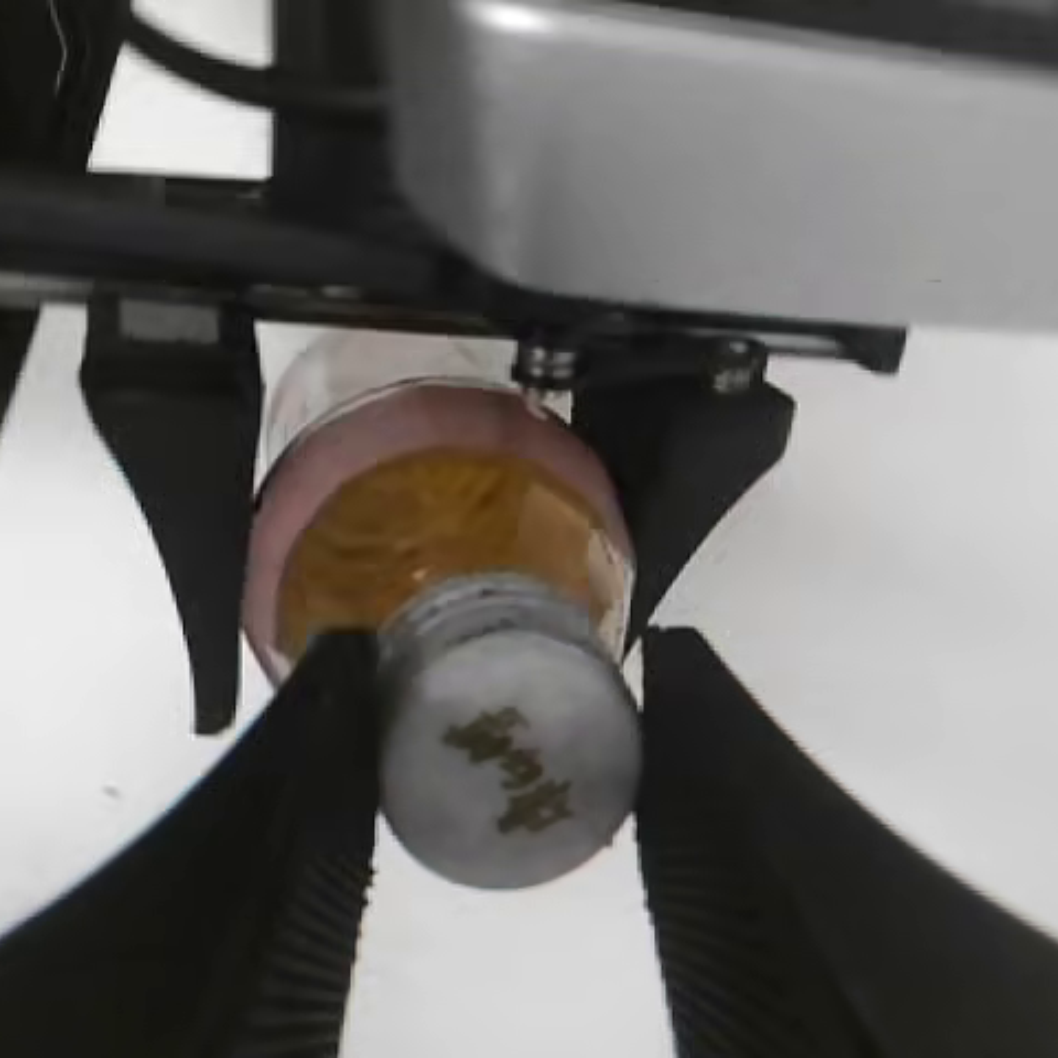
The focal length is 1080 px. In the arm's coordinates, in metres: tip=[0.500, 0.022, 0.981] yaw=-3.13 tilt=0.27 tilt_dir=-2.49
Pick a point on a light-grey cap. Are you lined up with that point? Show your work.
Light-grey cap: at (508, 757)
Where the gripper would land: (513, 715)
Gap right in the picture ≈ -0.004 m
Gap up in the picture ≈ 0.002 m
Picture right, in the arm's axes = (cos(yaw), sin(yaw)) = (cos(-3.13), sin(-3.13)) = (-1.000, -0.012)
Picture up, in the arm's axes = (-sin(yaw), cos(yaw)) = (0.012, -1.000)
Move = gap right * picture right + gap up * picture up = -0.004 * (-1.000, -0.012) + 0.002 * (0.012, -1.000) = (0.004, -0.002) m
Goal = tip + move = (0.500, 0.022) + (0.004, -0.002) = (0.504, 0.020) m
Length of the move = sqrt(0.004^2 + (-0.002)^2) = 0.004 m
Lined up (within 0.02 m)? 0.004 < 0.02, so yes
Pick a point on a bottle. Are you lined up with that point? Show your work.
Bottle: at (411, 541)
Where the gripper would land: (513, 715)
Gap right in the picture ≈ -0.007 m
Gap up in the picture ≈ 0.011 m
Picture right, in the arm's axes = (cos(yaw), sin(yaw)) = (cos(-3.13), sin(-3.13)) = (-1.000, -0.012)
Picture up, in the arm's axes = (-sin(yaw), cos(yaw)) = (0.012, -1.000)
Move = gap right * picture right + gap up * picture up = -0.007 * (-1.000, -0.012) + 0.011 * (0.012, -1.000) = (0.007, -0.011) m
Goal = tip + move = (0.500, 0.022) + (0.007, -0.011) = (0.507, 0.011) m
Length of the move = sqrt(0.007^2 + (-0.011)^2) = 0.013 m
Lined up (within 0.02 m)? 0.013 < 0.02, so yes
